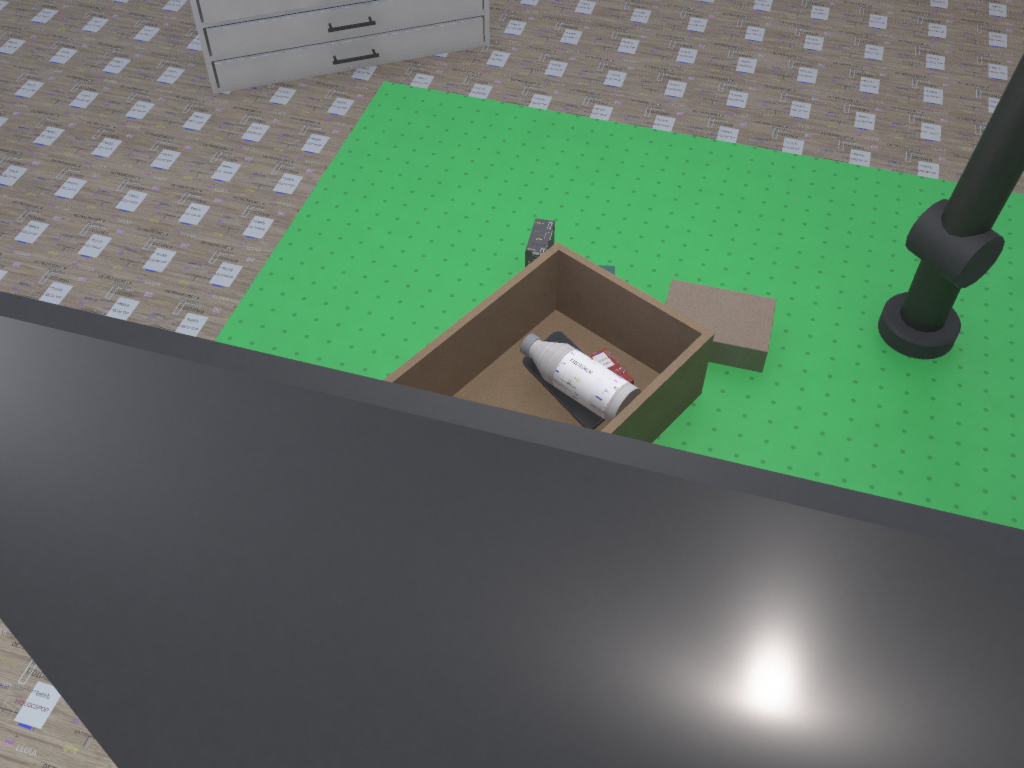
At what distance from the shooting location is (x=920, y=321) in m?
1.435

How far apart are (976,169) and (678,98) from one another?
5.892 feet

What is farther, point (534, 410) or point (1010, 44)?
point (1010, 44)

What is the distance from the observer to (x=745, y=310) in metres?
1.461

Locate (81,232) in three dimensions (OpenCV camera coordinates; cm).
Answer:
(-107.3, -37.8, 260.4)

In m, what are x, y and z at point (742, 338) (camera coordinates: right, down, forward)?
(0.315, -0.062, 1.426)

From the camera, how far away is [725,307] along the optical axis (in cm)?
146.4

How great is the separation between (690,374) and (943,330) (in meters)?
0.390

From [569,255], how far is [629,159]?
402 mm

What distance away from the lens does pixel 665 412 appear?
4.402 feet

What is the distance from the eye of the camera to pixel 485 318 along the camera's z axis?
137.1 centimetres

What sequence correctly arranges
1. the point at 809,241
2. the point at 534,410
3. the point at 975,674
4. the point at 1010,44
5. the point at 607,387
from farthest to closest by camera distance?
1. the point at 1010,44
2. the point at 809,241
3. the point at 534,410
4. the point at 607,387
5. the point at 975,674

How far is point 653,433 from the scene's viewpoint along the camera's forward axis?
134.9 cm

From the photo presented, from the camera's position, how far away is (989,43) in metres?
3.159

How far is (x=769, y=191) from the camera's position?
5.564ft

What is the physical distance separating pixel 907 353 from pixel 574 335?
46.4 centimetres

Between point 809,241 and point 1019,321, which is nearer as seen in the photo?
point 1019,321
